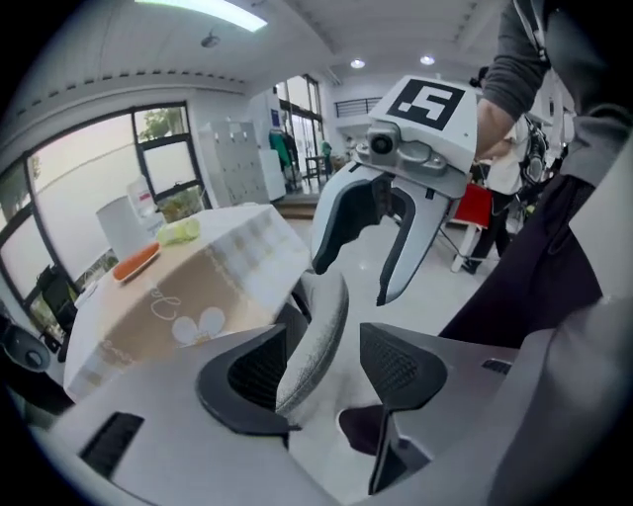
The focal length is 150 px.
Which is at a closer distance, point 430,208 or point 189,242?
point 430,208

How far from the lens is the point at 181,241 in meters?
0.368

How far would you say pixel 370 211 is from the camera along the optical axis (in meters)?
0.147

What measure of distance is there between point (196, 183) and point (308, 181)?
2754mm

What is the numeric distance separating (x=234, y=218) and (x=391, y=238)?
1.666 meters

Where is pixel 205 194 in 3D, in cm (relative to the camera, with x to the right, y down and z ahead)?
(-204.9, -103.9, 222.8)

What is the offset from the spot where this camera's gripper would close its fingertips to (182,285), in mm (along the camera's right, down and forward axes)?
(-313, 22, 153)

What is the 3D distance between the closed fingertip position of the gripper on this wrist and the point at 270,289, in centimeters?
35.9

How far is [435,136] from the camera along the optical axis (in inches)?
3.00

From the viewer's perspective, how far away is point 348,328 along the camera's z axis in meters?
0.901

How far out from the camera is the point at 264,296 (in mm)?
411

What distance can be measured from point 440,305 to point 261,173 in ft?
10.184

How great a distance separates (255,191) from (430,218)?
2852 mm

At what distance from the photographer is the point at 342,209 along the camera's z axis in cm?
13.5

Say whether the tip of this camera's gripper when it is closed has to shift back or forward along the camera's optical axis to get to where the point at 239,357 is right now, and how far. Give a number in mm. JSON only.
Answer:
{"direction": "back", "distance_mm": 46}

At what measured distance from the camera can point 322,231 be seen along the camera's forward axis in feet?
0.433

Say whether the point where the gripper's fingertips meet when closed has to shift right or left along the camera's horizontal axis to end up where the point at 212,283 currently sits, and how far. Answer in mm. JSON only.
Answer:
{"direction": "left", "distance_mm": 275}

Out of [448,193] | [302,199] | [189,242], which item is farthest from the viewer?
[302,199]

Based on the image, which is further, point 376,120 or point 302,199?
point 302,199

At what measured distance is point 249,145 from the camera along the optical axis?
6.968ft

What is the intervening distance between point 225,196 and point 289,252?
2.247 meters

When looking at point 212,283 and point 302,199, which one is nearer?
point 212,283

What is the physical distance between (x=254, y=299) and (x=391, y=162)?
431 mm

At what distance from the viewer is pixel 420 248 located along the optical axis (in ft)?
0.304

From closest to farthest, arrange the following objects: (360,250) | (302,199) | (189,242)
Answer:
1. (189,242)
2. (360,250)
3. (302,199)

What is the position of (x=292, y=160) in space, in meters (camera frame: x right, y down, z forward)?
(-0.642, -2.212, 3.275)

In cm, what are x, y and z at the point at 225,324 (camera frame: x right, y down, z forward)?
(-24.2, 19.0, 32.8)
